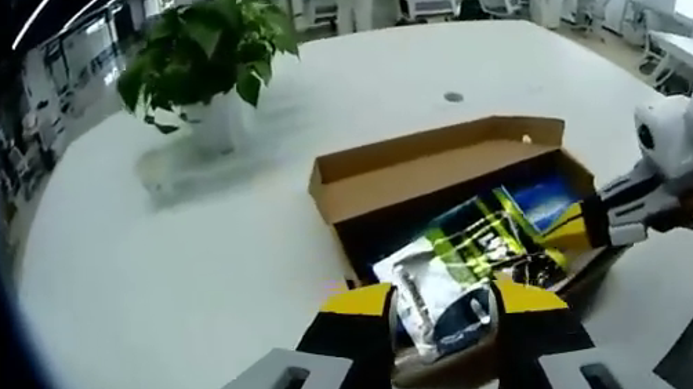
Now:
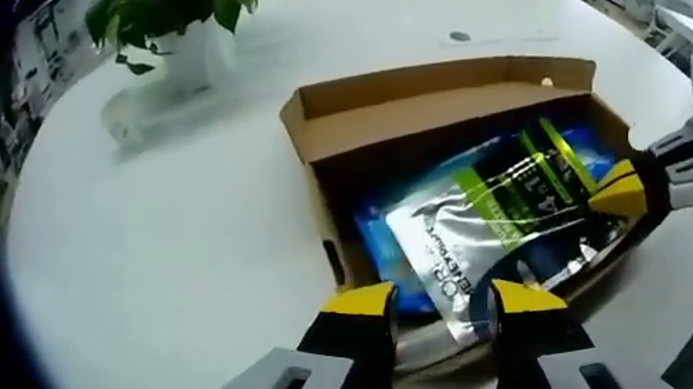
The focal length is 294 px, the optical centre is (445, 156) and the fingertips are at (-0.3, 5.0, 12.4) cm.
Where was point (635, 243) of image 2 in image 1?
[597, 271]
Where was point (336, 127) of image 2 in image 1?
[350, 191]
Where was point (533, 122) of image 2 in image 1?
[514, 177]
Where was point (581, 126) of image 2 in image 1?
[554, 177]
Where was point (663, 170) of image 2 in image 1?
[606, 213]
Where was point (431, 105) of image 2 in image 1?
[428, 168]
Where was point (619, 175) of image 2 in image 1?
[566, 219]
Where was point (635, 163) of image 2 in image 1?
[583, 206]
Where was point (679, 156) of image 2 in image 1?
[623, 199]
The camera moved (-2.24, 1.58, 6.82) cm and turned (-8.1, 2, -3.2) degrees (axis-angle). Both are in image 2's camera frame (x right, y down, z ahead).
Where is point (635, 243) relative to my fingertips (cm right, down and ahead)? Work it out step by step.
Match in image 1: (597, 271)
Lens distortion: too large to triangulate
Estimated depth ≈ 19.3 cm
Right of the camera ≈ 15.4 cm
Down from the camera ≈ 7.1 cm
From the fingertips = (right, down, depth) - fingertips = (15.4, 7.1, 19.3) - (-0.3, 5.0, 12.4) = (15.7, 2.1, 6.9) cm
Between the fingers? no
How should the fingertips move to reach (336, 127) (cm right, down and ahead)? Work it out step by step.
Match in image 1: (350, 191)
Lens distortion: too large to triangulate
Estimated depth ≈ 26.7 cm
Right of the camera ≈ -10.5 cm
Down from the camera ≈ -2.7 cm
From the fingertips = (right, down, depth) - fingertips = (-10.5, -2.7, 26.7) - (-0.3, 5.0, 12.4) = (-10.2, -7.7, 14.3) cm
Between the fingers? no
